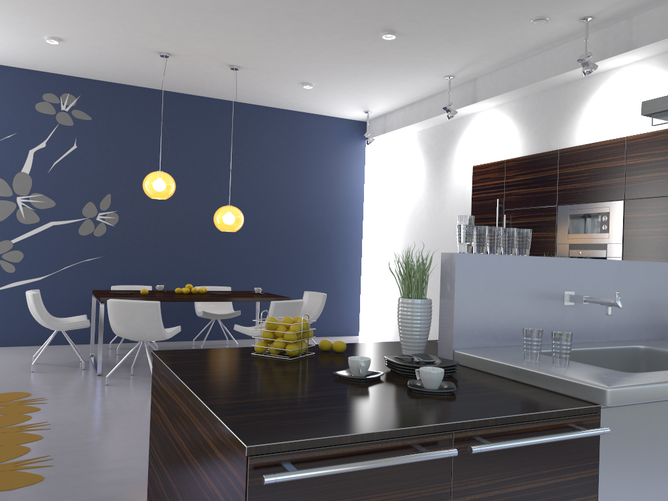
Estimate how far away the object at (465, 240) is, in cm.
243.4
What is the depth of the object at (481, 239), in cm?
247.0
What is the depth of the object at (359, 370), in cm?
199.2
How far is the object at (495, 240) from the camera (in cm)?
250.6
